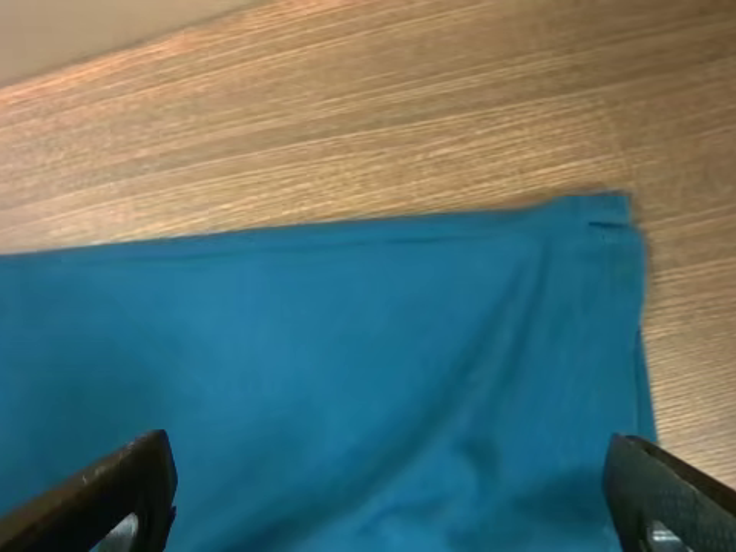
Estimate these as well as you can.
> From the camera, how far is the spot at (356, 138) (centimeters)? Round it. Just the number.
32
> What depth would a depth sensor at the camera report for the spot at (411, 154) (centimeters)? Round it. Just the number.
31
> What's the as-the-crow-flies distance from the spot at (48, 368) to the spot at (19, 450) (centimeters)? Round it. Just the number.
5
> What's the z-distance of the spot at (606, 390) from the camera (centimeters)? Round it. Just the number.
26
